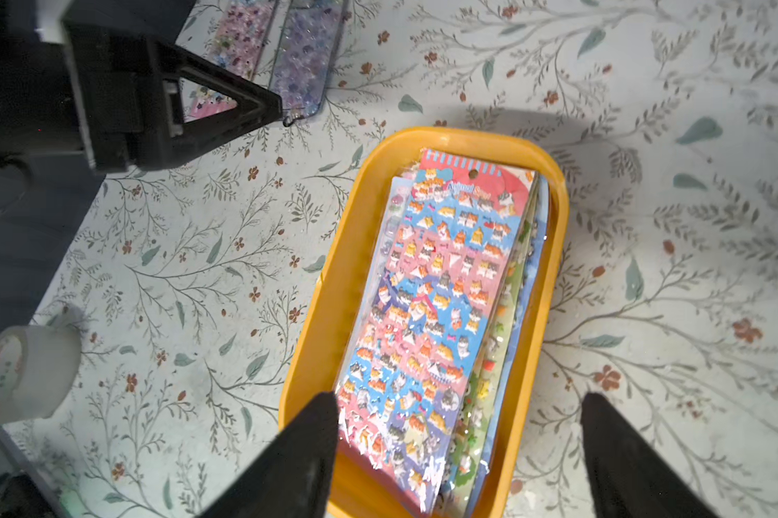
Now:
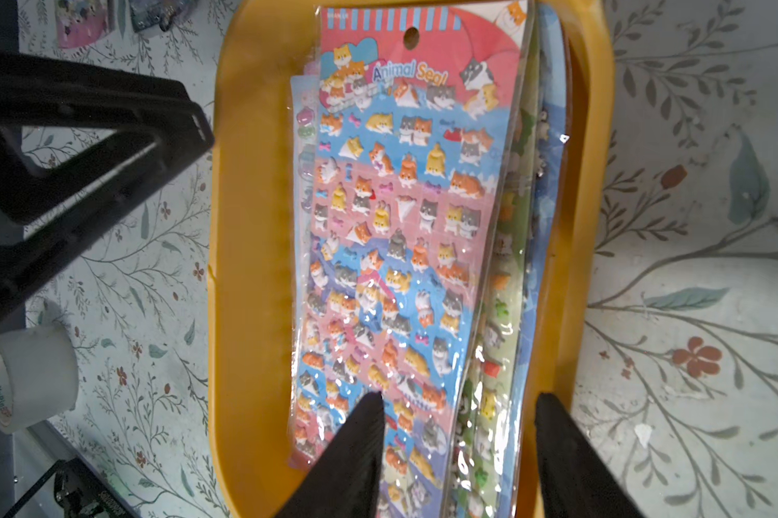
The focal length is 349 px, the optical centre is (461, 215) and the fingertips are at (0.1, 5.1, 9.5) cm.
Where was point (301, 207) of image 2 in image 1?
[380, 252]
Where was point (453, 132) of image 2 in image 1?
[489, 223]
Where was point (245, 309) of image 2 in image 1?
[329, 310]
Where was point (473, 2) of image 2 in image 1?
[507, 165]
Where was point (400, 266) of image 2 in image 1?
[444, 292]
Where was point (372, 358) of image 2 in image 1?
[412, 351]
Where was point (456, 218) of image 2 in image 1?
[485, 267]
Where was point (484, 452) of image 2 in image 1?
[477, 422]
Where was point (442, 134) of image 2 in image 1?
[483, 223]
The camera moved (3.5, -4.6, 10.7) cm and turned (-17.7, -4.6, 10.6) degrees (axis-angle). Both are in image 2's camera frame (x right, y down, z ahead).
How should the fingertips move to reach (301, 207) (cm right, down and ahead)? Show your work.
Same point in image 1: (380, 252)
Lens distortion: small
Without the rotation = (380, 252) rotated by (17.7, 4.6, -10.6) degrees = (407, 156)
Parallax in x = 407 − 301 = 106 px
Pixels from centre = 407 − 461 = -54 px
Depth = (focal length × move right − pixels from centre × move ahead) ÷ parallax = (349 × 3.5 − (-54) × 10.7) ÷ 106 = (1221.5 − (-577.8)) ÷ 106 = 1799.3 ÷ 106 = 17.0 cm
Right of the camera = (x − centre x) × depth ÷ focal length = (301 − 461) × 17.0 ÷ 349 = -7.8 cm
Down from the camera = (y − centre y) × depth ÷ focal length = (207 − 215) × 17.0 ÷ 349 = -0.4 cm
Offset = (right, down, depth) − fingertips = (-7.8, -0.4, 17.0) − (0.1, 5.1, 9.5) = (-7.9, -5.5, 7.5) cm
Would the fingertips close on that exact spot? no
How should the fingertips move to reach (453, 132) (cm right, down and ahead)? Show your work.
Same point in image 1: (489, 223)
Lens distortion: small
Without the rotation = (489, 223) rotated by (17.7, 4.6, -10.6) degrees = (510, 104)
Parallax in x = 510 − 453 = 57 px
Pixels from centre = 510 − 461 = 49 px
Depth = (focal length × move right − pixels from centre × move ahead) ÷ parallax = (349 × 3.5 − 49 × 10.7) ÷ 57 = (1221.5 − 524.3) ÷ 57 = 697.2 ÷ 57 = 12.2 cm
Right of the camera ≈ -0.3 cm
Down from the camera ≈ -2.7 cm
Offset = (right, down, depth) − fingertips = (-0.3, -2.7, 12.2) − (0.1, 5.1, 9.5) = (-0.4, -7.8, 2.7) cm
Would the fingertips close on that exact spot? no
